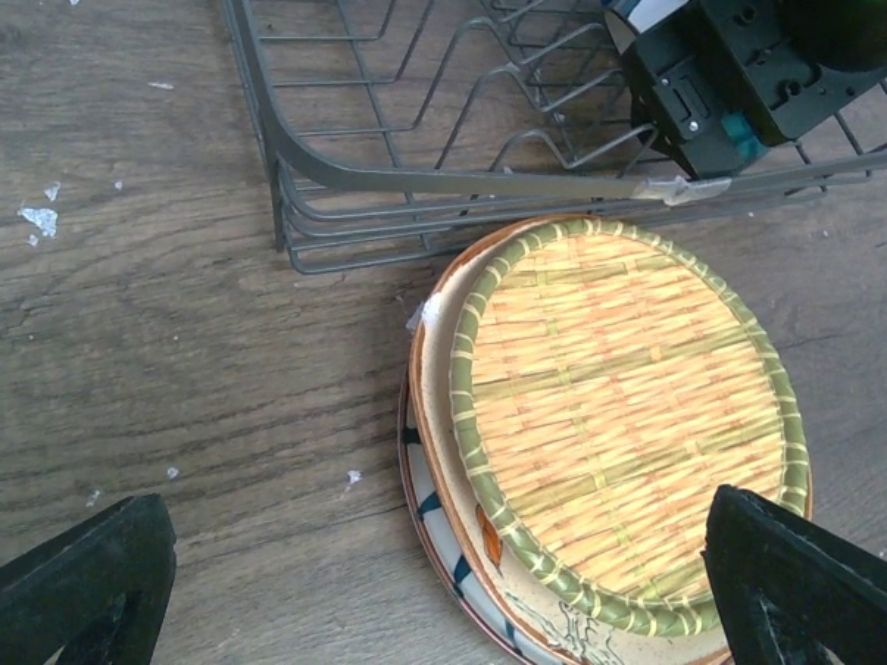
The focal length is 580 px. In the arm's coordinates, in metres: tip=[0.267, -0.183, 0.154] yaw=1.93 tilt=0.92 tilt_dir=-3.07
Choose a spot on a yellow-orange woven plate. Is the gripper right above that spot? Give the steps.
Yellow-orange woven plate: at (621, 415)
Spot straight below the gripper: (308, 559)
Gap right in the picture ≈ 0.129 m
Gap up in the picture ≈ 0.058 m
Picture right, in the arm's axes = (cos(yaw), sin(yaw)) = (cos(1.93), sin(1.93)) = (-0.352, 0.936)
Picture up, in the arm's axes = (-sin(yaw), cos(yaw)) = (-0.936, -0.352)
Move = gap right × picture right + gap up × picture up = 0.129 × (-0.352, 0.936) + 0.058 × (-0.936, -0.352) = (-0.100, 0.100) m
Goal = tip + move = (0.267, -0.183) + (-0.100, 0.100) = (0.167, -0.083) m
Distance to move = √((-0.100)² + 0.100²) = 0.141 m
Lined up (within 0.02 m)? 0.141 ≥ 0.02, so no
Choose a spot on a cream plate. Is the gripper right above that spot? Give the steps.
Cream plate: at (467, 525)
Spot straight below the gripper: (308, 559)
Gap right in the picture ≈ 0.050 m
Gap up in the picture ≈ 0.010 m
Picture right, in the arm's axes = (cos(yaw), sin(yaw)) = (cos(1.93), sin(1.93)) = (-0.352, 0.936)
Picture up, in the arm's axes = (-sin(yaw), cos(yaw)) = (-0.936, -0.352)
Move = gap right × picture right + gap up × picture up = 0.050 × (-0.352, 0.936) + 0.010 × (-0.936, -0.352) = (-0.027, 0.043) m
Goal = tip + move = (0.267, -0.183) + (-0.027, 0.043) = (0.240, -0.140) m
Distance to move = √((-0.027)² + 0.043²) = 0.051 m
Lined up (within 0.02 m)? 0.051 ≥ 0.02, so no
